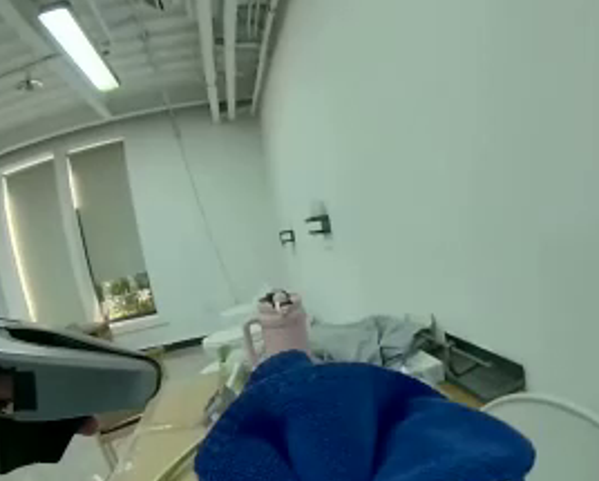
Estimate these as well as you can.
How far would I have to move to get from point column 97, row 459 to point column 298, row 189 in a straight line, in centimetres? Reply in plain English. Measured point to point, point column 97, row 459 and point column 298, row 189 are 220.1 centimetres apart.
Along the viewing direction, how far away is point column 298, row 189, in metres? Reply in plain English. In camera coordinates, point column 298, row 189 has a depth of 2.505 metres.
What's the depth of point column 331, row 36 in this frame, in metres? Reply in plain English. The z-distance from the camera to point column 331, row 36 is 1.474 metres.
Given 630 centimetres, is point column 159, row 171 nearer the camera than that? yes
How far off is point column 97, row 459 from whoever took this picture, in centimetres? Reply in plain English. The z-distance from the camera to point column 97, row 459 is 154.0 centimetres.
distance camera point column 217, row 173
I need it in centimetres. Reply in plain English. The camera is separated from point column 217, row 173 by 392.1 centimetres.
